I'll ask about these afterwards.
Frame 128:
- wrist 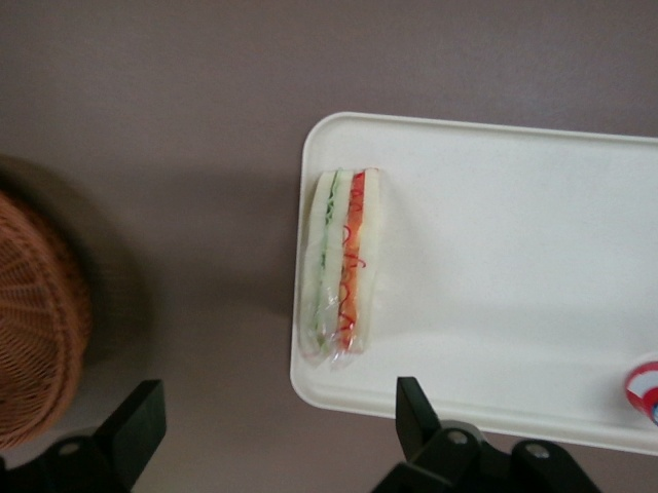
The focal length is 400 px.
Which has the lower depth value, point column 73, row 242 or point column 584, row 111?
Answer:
point column 584, row 111
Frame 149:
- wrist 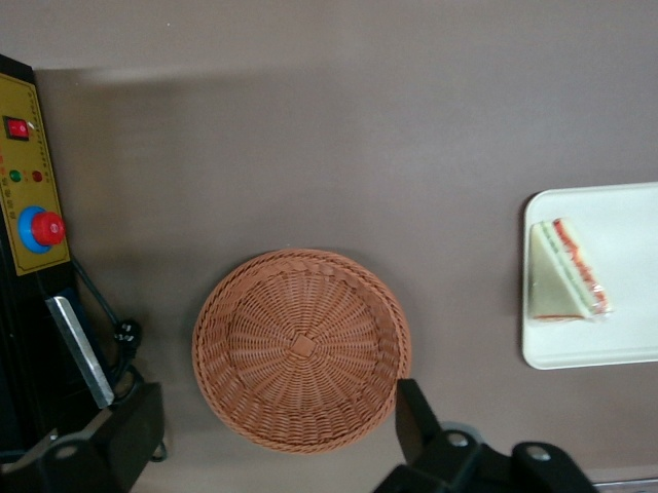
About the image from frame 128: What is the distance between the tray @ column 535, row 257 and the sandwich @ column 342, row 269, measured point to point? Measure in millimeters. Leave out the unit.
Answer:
157
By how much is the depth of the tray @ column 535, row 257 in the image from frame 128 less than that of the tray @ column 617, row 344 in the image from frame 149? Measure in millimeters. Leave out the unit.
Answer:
268
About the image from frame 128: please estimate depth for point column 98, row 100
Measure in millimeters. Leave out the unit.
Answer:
331
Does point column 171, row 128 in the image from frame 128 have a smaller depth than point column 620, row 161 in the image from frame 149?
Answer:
yes
